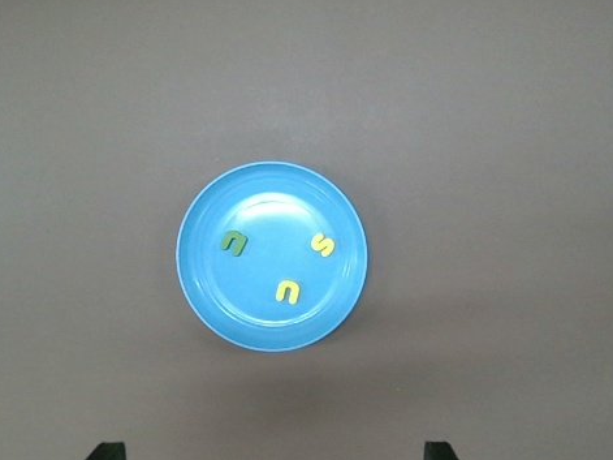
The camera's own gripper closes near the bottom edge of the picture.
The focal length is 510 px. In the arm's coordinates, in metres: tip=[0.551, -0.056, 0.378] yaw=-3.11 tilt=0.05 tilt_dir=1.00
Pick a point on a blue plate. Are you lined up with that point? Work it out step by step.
Blue plate: pixel (271, 240)
Going straight down, the gripper lands at: (310, 273)
Gap right in the image ≈ -0.041 m
Gap up in the image ≈ 0.036 m
Image right, in the arm's axes = (cos(yaw), sin(yaw)) = (cos(-3.11), sin(-3.11)) = (-1.000, -0.032)
Image up, in the arm's axes = (-sin(yaw), cos(yaw)) = (0.032, -1.000)
Move = gap right × image right + gap up × image up = -0.041 × (-1.000, -0.032) + 0.036 × (0.032, -1.000) = (0.042, -0.035) m
Goal = tip + move = (0.551, -0.056) + (0.042, -0.035) = (0.593, -0.091) m
Distance to move = √(0.042² + (-0.035)²) = 0.055 m
Lined up (within 0.02 m)? 0.055 ≥ 0.02, so no
